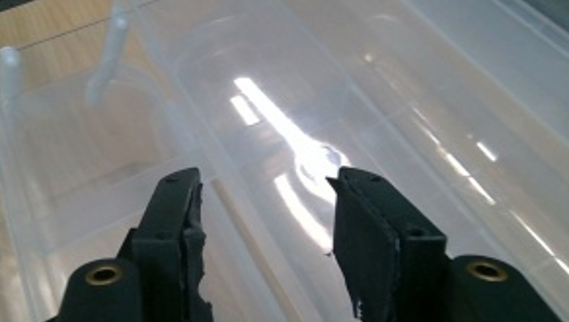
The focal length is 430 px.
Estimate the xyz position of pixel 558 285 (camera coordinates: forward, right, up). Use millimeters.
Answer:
(315, 188, -87)

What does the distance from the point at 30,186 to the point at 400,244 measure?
337 mm

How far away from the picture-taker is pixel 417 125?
381 mm

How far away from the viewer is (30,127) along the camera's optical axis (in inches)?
13.91

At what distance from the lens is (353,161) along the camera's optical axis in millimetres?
357

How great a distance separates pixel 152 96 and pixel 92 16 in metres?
0.133

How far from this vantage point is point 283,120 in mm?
373

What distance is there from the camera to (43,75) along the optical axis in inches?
15.15

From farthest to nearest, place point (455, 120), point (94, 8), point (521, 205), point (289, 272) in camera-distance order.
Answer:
point (94, 8), point (455, 120), point (521, 205), point (289, 272)

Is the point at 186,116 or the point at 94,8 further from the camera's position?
the point at 94,8

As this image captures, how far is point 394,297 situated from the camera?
0.249 feet

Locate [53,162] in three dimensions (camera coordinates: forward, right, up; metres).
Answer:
(0.336, -0.194, -0.001)

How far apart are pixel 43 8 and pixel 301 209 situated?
1.164ft

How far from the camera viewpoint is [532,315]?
0.205 feet

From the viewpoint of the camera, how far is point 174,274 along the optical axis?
0.071 m

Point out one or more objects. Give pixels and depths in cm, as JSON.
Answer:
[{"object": "lid", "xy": [425, 104], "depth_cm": 39.5}]

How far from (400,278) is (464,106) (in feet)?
1.171

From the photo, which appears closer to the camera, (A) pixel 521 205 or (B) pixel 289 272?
(B) pixel 289 272
